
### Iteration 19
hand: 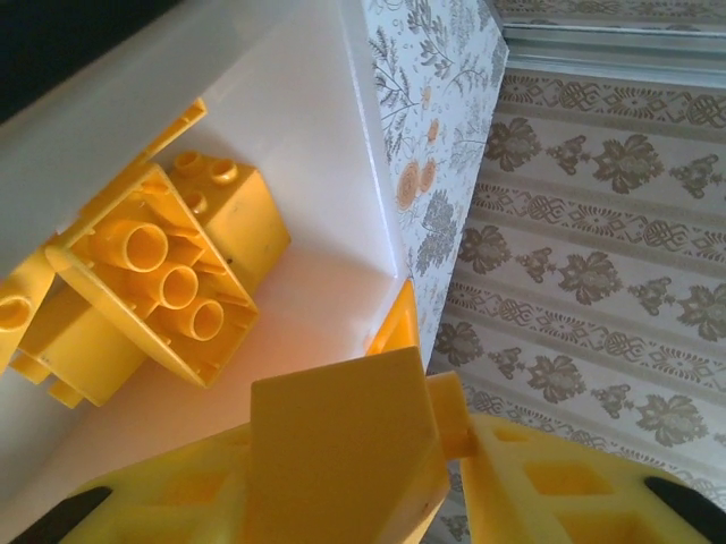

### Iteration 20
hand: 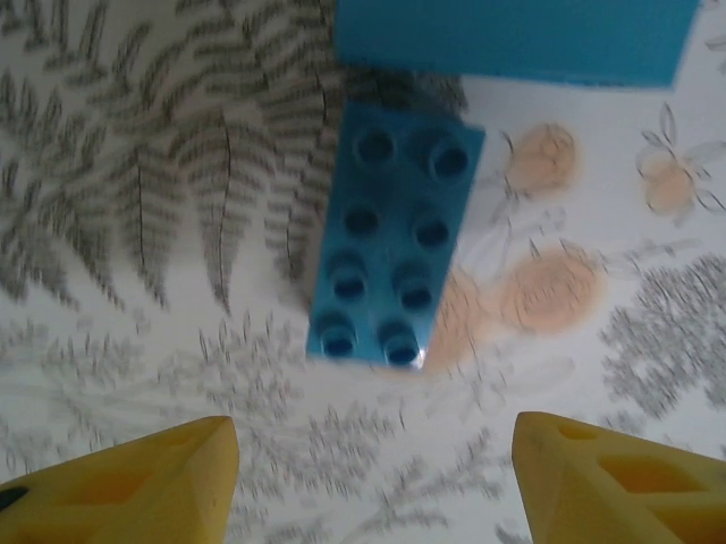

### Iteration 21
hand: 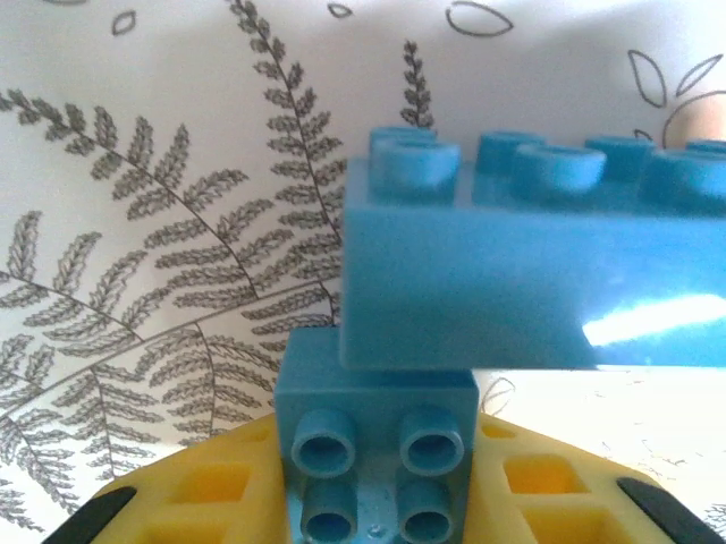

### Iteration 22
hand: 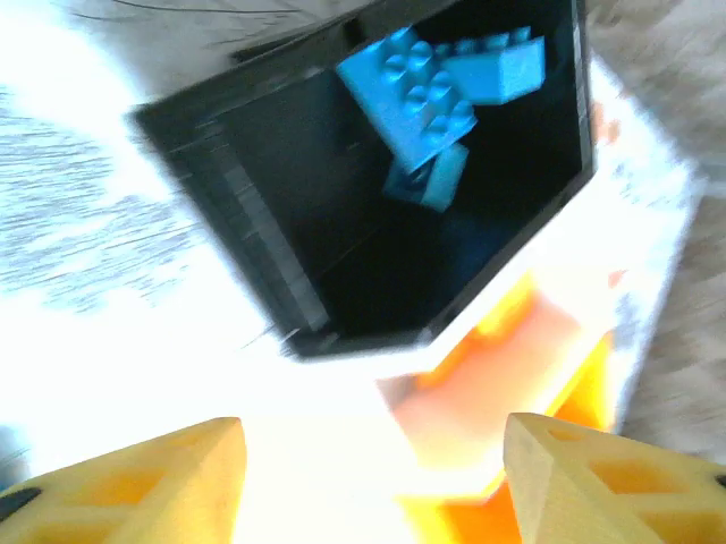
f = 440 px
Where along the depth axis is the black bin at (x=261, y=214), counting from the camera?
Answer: Roughly 15.8 cm
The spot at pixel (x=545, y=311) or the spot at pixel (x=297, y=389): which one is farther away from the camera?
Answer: The spot at pixel (x=545, y=311)
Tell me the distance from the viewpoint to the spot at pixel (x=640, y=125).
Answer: Roughly 42.9 cm
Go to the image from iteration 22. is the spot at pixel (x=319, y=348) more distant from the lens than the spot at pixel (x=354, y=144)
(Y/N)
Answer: N
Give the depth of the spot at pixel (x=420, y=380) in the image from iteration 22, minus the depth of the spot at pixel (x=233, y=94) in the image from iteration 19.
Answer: 18.1 cm
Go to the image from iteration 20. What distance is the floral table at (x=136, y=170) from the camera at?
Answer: Roughly 11.3 cm
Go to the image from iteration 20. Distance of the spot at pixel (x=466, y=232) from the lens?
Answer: Roughly 12.4 cm
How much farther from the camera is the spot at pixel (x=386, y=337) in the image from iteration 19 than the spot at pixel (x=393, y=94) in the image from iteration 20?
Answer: 6.1 cm
